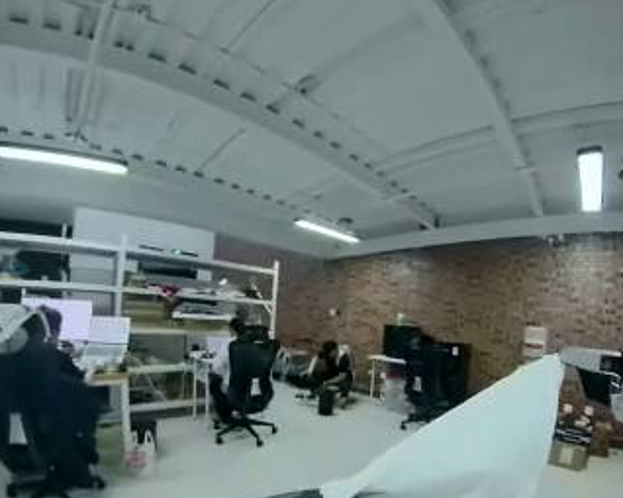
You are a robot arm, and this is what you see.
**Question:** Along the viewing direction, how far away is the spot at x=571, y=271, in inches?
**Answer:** About 112.6 in

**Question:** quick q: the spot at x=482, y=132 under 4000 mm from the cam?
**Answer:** Yes

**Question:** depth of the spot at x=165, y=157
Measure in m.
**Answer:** About 3.182 m

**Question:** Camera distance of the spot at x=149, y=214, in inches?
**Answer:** About 142.4 in

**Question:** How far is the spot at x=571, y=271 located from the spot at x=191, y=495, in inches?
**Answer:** About 172.2 in

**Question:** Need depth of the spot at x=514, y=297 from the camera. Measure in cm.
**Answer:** About 326.5 cm

